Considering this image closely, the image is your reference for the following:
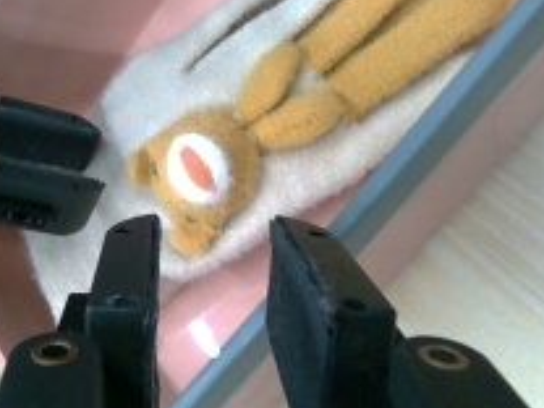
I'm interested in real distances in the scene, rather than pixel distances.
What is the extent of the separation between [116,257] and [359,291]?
0.036 m

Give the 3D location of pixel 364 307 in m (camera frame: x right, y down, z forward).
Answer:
(0.011, 0.013, 0.076)

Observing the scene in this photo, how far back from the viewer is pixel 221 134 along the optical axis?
0.190 meters

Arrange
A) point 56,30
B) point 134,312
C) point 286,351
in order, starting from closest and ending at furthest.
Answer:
point 134,312, point 286,351, point 56,30

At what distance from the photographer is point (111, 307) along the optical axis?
0.070 metres

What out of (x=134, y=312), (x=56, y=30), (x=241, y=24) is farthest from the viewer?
(x=56, y=30)

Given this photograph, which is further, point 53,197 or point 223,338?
point 223,338

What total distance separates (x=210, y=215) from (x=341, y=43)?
2.90 inches

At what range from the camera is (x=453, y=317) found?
199 mm

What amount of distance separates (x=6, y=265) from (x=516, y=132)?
8.63 inches

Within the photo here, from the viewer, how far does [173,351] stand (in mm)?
229

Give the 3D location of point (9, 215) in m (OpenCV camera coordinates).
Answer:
(-0.089, 0.004, 0.182)

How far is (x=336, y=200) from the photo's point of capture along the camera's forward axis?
213 millimetres

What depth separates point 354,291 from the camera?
79 mm

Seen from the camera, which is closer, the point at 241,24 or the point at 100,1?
the point at 241,24

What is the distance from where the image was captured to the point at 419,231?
0.607ft

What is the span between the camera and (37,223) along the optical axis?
0.617 feet

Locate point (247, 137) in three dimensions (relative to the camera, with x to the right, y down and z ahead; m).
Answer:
(-0.009, -0.022, 0.195)

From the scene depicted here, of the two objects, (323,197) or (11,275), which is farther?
(11,275)

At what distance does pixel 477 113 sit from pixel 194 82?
0.108 metres

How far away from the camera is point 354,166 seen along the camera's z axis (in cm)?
19.9

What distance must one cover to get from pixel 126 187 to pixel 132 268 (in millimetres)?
128

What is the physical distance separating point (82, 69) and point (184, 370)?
156mm
